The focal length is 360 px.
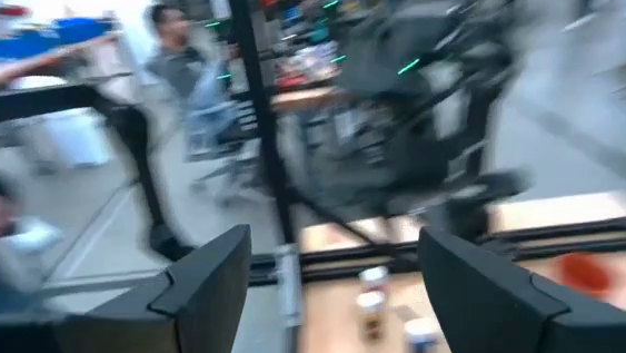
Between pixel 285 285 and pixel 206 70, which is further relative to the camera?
pixel 206 70

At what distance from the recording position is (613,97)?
10.802 ft

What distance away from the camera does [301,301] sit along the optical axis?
2.381 feet

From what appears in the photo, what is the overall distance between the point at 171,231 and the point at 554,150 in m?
2.873

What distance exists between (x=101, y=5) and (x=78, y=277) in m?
2.828

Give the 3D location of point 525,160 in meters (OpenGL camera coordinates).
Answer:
(1.532, 0.113, -2.625)

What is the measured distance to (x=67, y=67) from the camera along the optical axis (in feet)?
10.703

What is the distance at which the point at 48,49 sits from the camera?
3.178m

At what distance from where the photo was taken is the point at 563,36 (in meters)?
5.150

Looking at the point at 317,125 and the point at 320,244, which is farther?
the point at 317,125

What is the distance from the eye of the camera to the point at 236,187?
2844 mm

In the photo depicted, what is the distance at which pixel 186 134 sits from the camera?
2.454 meters

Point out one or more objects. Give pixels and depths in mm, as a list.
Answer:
- person (174,49): 2251 mm

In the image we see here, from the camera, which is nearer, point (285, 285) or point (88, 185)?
point (285, 285)

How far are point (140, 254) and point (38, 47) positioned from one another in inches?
90.01

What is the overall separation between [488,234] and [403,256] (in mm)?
179

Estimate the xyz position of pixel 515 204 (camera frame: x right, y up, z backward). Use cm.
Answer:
(49.3, -6.8, -88.6)

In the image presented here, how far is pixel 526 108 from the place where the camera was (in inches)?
132.82
